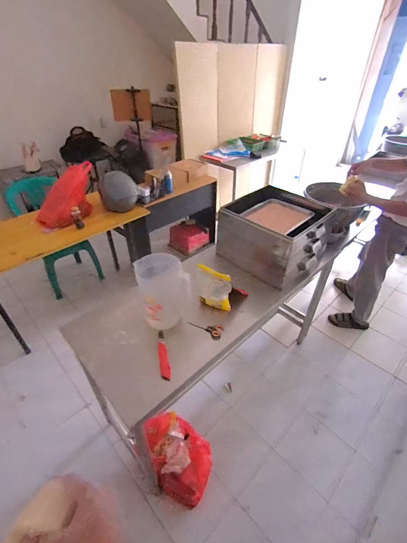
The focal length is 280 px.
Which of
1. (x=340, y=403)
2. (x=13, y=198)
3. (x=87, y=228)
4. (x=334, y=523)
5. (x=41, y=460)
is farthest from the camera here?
(x=13, y=198)

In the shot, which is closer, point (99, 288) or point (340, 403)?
point (340, 403)

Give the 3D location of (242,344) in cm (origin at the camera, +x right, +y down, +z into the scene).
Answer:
(26.0, 48.3, 184.4)

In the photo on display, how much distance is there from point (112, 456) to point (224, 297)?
105.6 centimetres

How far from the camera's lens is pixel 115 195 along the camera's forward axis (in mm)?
1878

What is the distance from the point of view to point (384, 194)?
1519mm

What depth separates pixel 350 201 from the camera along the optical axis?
157.0 centimetres

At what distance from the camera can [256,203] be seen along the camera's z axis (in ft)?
4.593

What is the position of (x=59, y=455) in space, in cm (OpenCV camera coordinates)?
(-75.3, 96.1, 144.3)

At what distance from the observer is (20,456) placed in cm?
142.0

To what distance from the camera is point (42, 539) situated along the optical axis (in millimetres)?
354

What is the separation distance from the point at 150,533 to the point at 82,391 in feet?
2.543

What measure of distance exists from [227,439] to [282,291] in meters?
0.925

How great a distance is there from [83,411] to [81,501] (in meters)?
1.395

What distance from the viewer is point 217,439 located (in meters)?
1.544

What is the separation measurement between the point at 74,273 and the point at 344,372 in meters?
2.197

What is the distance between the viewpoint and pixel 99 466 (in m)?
1.394

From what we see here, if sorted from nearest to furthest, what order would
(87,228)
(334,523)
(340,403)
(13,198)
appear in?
(334,523)
(340,403)
(87,228)
(13,198)

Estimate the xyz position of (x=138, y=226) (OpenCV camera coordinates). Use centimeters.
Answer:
(-48.7, -33.9, 208.0)

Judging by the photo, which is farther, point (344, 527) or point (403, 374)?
point (403, 374)

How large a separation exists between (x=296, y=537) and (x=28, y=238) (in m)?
2.042

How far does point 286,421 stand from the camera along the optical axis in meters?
1.558

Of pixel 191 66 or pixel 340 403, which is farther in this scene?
pixel 191 66
